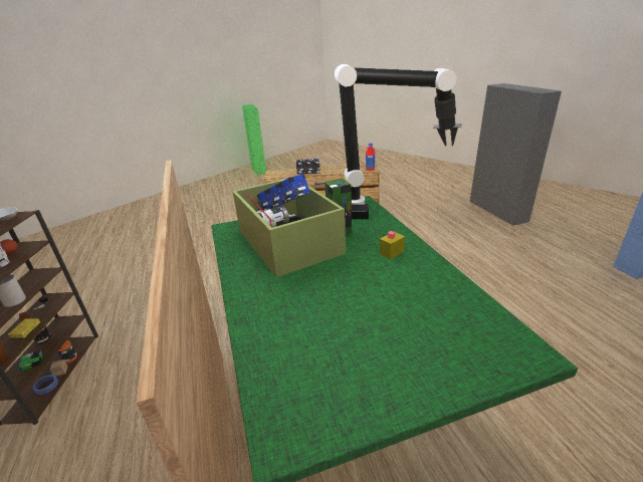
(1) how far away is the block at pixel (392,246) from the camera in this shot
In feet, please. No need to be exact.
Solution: about 4 feet
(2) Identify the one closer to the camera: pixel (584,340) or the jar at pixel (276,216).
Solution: the jar at pixel (276,216)
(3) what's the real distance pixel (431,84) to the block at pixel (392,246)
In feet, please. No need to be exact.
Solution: about 2 feet
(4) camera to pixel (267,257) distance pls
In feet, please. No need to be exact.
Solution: about 4 feet
